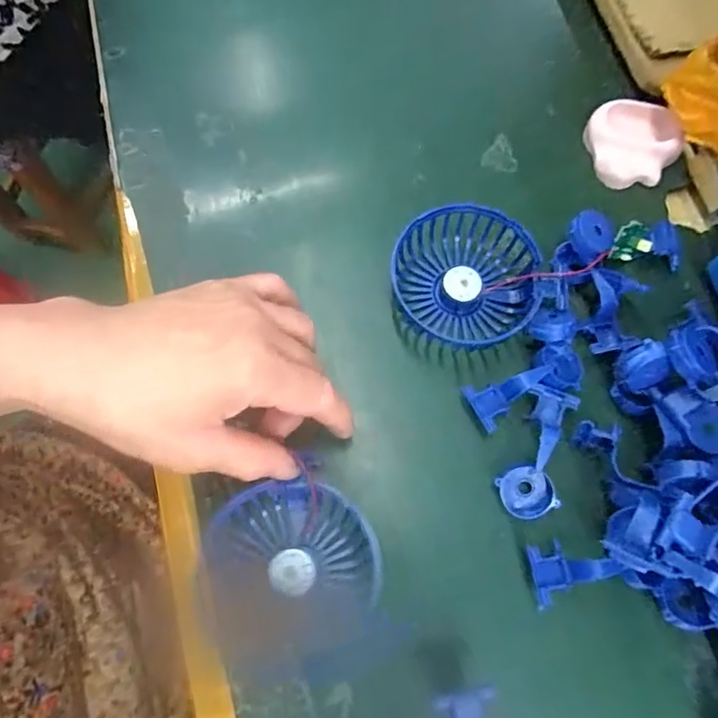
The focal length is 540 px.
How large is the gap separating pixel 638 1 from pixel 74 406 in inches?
17.71

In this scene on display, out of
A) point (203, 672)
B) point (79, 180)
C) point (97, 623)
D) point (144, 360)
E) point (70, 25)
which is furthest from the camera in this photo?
point (79, 180)

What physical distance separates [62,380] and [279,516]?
13.7cm

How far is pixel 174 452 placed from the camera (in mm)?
238

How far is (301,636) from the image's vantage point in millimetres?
290

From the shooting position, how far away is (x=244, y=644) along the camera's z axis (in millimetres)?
288

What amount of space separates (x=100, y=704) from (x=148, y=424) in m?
0.19

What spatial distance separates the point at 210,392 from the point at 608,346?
9.14 inches

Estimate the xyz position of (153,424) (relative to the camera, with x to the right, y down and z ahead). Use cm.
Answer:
(-8.6, 2.7, 22.7)

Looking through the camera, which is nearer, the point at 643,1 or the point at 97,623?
the point at 97,623

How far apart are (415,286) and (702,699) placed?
272mm

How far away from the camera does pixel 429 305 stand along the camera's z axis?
1.129 feet

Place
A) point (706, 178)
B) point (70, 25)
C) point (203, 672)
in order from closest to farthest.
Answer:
point (203, 672) < point (706, 178) < point (70, 25)

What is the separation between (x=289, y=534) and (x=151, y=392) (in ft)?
0.41

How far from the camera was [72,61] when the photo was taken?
0.67 meters

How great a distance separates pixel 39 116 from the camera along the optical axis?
71.5 cm

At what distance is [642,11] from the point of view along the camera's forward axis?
384 mm

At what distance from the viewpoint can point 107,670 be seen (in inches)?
12.23

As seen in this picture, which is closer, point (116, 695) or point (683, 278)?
point (116, 695)

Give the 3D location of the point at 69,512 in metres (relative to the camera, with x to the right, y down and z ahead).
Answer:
(-0.192, 0.102, 0.360)

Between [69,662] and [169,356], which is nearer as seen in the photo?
[169,356]

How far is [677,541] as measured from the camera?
0.25 metres

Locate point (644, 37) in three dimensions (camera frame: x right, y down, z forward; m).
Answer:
(0.199, -0.224, 0.377)
